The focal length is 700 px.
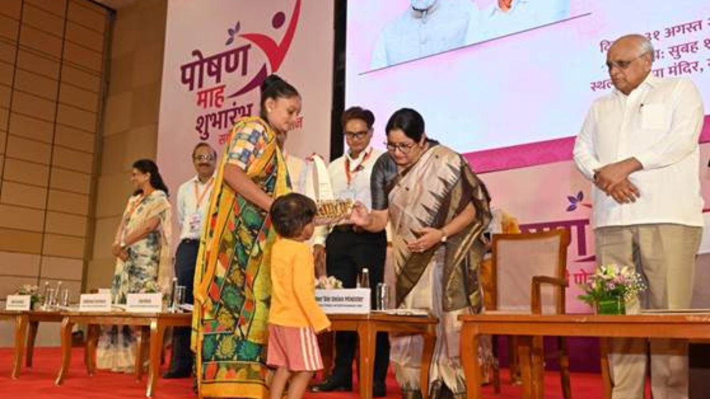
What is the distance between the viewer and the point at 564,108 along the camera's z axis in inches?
157

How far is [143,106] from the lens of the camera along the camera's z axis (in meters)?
8.05

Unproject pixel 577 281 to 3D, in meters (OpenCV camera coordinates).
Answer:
(1.27, 0.47, 3.99)

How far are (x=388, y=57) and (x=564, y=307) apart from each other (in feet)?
7.66

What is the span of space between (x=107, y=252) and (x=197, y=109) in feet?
8.08

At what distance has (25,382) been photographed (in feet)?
11.8

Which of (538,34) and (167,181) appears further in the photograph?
(167,181)

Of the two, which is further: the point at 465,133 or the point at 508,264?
the point at 465,133

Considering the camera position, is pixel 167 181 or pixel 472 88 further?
pixel 167 181

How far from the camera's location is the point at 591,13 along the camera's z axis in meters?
3.93

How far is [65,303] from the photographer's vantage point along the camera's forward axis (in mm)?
4461

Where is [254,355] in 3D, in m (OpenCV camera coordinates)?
(-0.35, 0.54, 2.40)

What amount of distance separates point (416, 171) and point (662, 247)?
918 millimetres

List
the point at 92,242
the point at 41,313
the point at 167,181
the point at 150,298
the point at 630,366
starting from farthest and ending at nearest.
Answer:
the point at 92,242 → the point at 167,181 → the point at 41,313 → the point at 150,298 → the point at 630,366

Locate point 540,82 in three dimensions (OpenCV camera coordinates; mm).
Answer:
(1092, -687, 4105)

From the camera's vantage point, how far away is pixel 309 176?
3.37 meters

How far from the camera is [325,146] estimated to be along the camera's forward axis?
214 inches

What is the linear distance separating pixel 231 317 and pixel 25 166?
6.31m

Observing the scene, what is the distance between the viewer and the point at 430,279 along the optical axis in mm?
2664

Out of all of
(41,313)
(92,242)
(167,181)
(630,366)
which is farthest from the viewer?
(92,242)

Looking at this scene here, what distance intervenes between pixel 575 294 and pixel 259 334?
2.25 m

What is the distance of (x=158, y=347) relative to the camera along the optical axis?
3.04 m

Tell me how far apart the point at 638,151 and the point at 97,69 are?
756 cm
